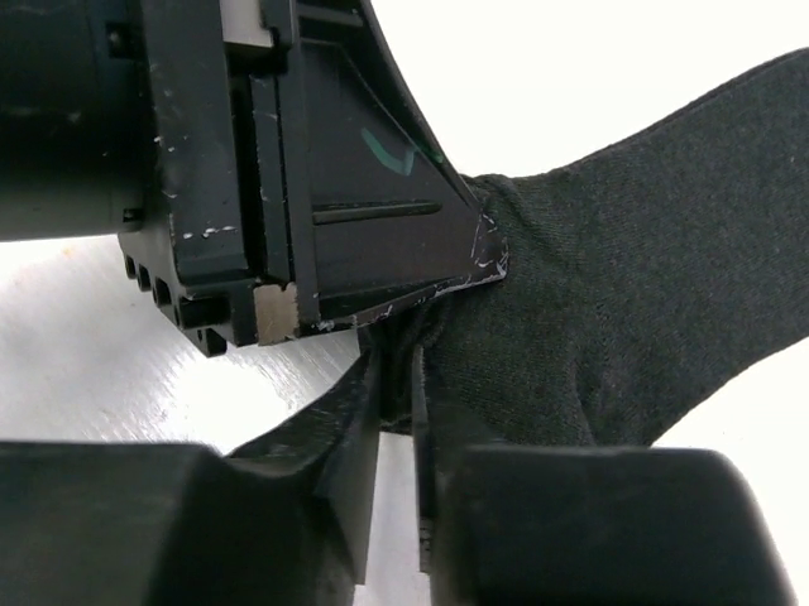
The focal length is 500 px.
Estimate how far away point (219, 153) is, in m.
0.07
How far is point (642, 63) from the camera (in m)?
0.18
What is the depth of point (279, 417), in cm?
15.9
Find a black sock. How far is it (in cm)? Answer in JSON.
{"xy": [659, 278], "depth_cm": 16.4}
